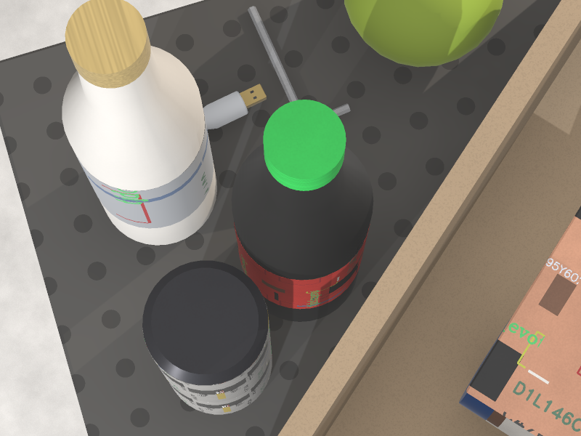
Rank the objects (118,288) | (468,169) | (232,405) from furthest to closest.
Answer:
(118,288), (232,405), (468,169)

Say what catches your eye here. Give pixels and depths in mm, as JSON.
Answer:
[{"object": "can", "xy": [210, 336], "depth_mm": 622}]

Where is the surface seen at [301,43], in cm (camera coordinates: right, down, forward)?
(0.6, -9.3, 79.2)

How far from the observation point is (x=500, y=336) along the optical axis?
24.79 inches

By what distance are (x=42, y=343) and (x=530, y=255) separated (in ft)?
3.126

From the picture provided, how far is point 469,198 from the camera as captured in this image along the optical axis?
640 millimetres

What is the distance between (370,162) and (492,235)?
0.074 metres

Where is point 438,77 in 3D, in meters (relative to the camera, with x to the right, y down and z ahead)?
(0.078, -0.074, 0.788)

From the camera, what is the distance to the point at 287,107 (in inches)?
21.37

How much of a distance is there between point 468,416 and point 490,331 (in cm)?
4.5

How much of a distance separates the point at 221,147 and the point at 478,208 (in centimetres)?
13.7

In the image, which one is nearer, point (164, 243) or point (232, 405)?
point (232, 405)

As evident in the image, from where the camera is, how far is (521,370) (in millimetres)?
627

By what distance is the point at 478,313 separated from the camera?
75.6cm

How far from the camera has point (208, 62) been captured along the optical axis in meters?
0.789

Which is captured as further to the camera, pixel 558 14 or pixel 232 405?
pixel 232 405

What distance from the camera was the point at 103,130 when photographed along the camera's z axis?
60.7cm

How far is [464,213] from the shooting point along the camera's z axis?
0.702m
